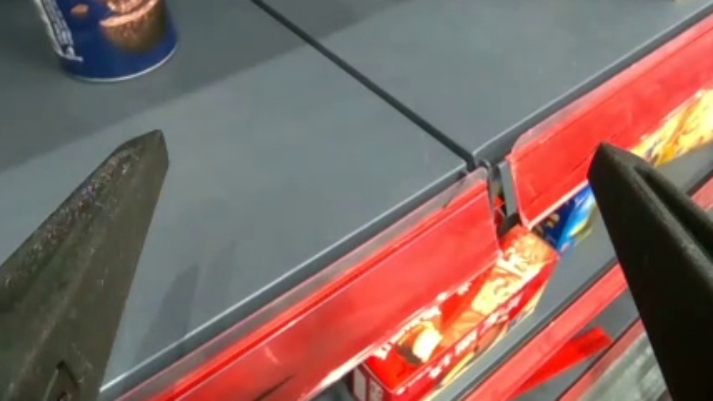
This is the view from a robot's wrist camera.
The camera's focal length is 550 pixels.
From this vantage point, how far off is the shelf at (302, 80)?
285 mm
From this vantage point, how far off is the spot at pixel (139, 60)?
279 mm
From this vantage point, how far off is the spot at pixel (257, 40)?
308 mm
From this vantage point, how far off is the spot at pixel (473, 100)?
280 mm
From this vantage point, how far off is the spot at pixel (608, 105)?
304 mm
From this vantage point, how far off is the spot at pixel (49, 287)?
82 mm
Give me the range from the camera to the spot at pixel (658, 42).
329 mm
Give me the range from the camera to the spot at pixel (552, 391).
879 mm
